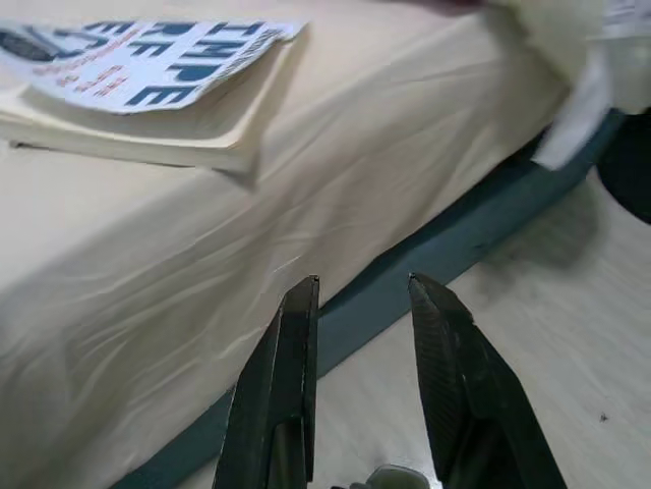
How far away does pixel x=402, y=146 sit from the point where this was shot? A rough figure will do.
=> 34 centimetres
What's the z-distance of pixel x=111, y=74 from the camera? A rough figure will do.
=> 28 centimetres
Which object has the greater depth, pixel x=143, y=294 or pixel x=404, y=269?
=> Pixel x=404, y=269
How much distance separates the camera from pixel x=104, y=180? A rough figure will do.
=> 27 centimetres
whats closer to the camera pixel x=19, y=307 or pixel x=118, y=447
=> Pixel x=19, y=307
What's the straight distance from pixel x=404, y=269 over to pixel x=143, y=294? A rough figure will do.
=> 31 centimetres
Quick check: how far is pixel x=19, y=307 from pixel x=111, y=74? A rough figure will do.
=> 16 centimetres
